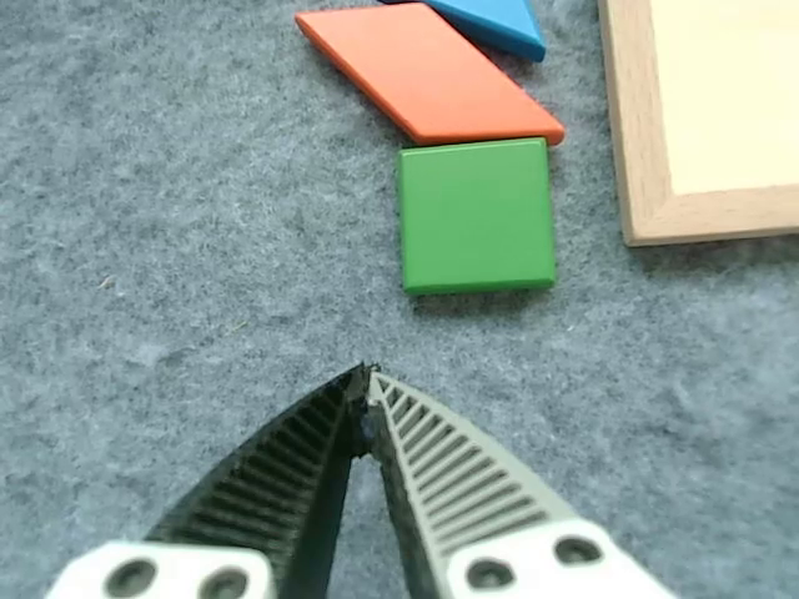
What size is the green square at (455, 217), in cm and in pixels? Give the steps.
Physical size ≈ 3.4 cm
Opposite edges: (403, 221), (551, 212)
Size in pixels = √((551 − 403)² + (221 − 212)²) = 148 px
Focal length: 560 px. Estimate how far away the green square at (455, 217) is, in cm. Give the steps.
Distance = focal length × physical size / size in pixels = 560 × 3.4 / 148 = 12.9 cm
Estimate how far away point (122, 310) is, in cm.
15.2
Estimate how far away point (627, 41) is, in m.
0.131
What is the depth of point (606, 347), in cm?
13.1
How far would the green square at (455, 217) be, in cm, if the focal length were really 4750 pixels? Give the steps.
Distance = focal length × physical size / size in pixels = 4750 × 3.4 / 148 = 109.1 cm
